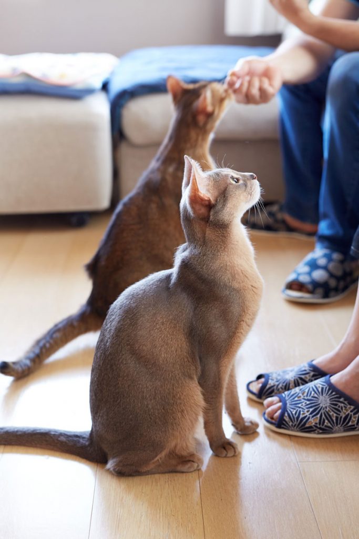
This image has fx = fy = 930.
(1) For the white sofa at (226, 147) and pixel (162, 330), how much farther from the camera is the first? Report lengths in cm. A rough figure will do. Spell it out.
Solution: One hundred five centimetres.
(2) What depth does the camera see the blue patterned slipper at (285, 380) at? Report lengths in cm. A rough figure will do. Spell it out.
Solution: Two hundred five centimetres.
(3) Compare pixel (165, 22) with pixel (267, 270): which one is closer to the camera?
Solution: Pixel (267, 270).
